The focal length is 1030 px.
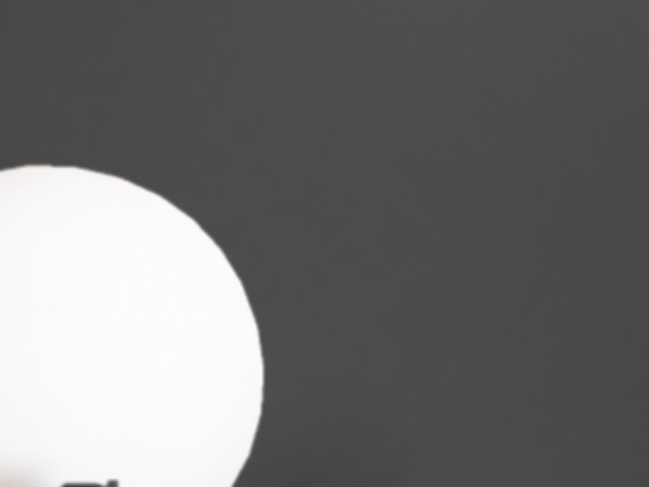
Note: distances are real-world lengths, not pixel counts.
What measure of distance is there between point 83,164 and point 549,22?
0.476 feet

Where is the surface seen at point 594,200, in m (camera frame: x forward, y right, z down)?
(0.276, 0.072, -0.012)

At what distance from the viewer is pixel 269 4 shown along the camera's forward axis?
0.249m

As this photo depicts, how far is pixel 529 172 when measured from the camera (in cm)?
26.9

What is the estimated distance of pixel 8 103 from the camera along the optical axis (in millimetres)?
210

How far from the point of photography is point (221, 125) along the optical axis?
23.1 cm

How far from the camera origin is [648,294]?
274 mm

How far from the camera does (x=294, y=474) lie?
8.33 inches

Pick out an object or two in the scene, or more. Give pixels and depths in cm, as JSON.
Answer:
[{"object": "ball", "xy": [40, 369], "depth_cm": 13.0}]

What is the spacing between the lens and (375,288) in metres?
0.236

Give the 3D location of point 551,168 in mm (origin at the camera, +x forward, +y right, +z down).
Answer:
(273, 60, -20)

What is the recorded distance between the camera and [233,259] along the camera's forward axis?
22.2 cm
